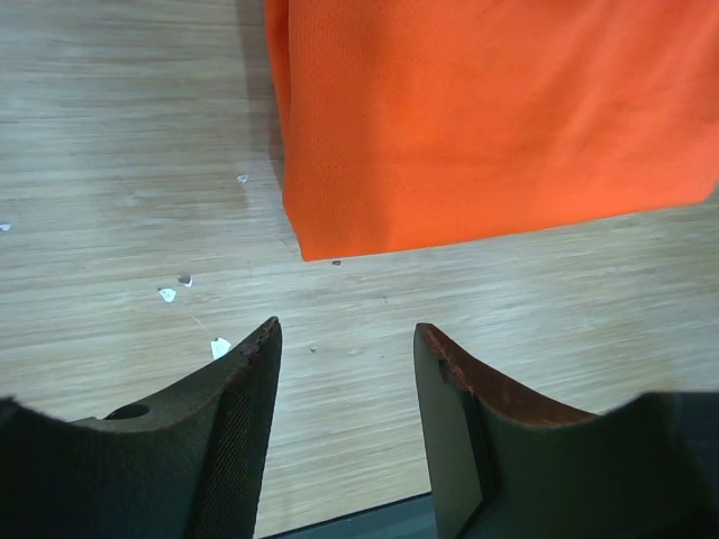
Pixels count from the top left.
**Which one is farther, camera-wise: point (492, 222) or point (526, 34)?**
Point (492, 222)

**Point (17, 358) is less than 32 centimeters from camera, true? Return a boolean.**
True

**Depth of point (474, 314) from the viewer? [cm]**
25.6 centimeters

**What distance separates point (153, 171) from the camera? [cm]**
15.3 centimeters

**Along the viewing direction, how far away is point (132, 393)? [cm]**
21.3 centimeters

